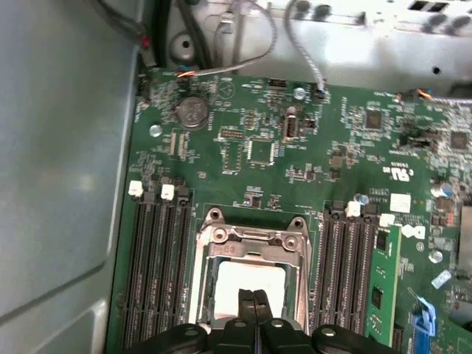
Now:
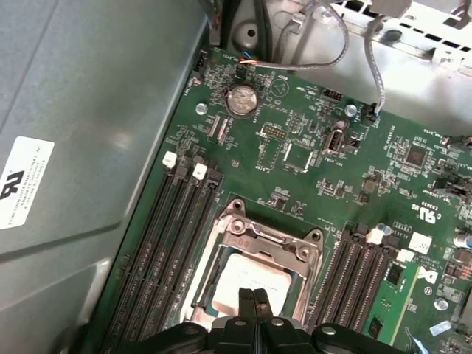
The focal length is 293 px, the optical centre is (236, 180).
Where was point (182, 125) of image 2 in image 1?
[141, 151]
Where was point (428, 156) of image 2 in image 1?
[385, 117]
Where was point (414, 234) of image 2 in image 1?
[392, 195]
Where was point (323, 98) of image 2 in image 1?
[269, 88]
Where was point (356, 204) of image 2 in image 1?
[329, 182]
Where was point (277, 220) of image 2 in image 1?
[257, 218]
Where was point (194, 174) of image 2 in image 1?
[162, 196]
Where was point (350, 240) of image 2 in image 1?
[331, 219]
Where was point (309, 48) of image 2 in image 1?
[245, 43]
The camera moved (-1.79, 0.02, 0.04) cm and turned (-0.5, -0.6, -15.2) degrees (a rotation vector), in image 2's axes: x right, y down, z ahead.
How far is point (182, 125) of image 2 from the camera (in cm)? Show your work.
In image 1: (141, 151)
Lens distortion: small
Without the rotation = (141, 151) rotated by (0.5, 0.6, 15.2) degrees = (155, 125)
Parallax in x = 155 - 182 = -27 px
Pixels from centre = 155 - 236 = -81 px
Depth = (focal length * move right - pixels from centre * move ahead) / parallax = (293 * (-1.79) - (-81) * 0.04) / (-27) = (-524.47 - (-3.24)) / (-27) = -521.23 / (-27) = 19.3 cm
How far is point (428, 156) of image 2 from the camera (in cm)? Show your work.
In image 1: (385, 117)
Lens distortion: small
Without the rotation = (385, 117) rotated by (0.5, 0.6, 15.2) degrees = (401, 156)
Parallax in x = 401 - 428 = -27 px
Pixels from centre = 401 - 236 = 165 px
Depth = (focal length * move right - pixels from centre * move ahead) / parallax = (293 * (-1.79) - 165 * 0.04) / (-27) = (-524.47 - 6.6) / (-27) = -531.07 / (-27) = 19.7 cm
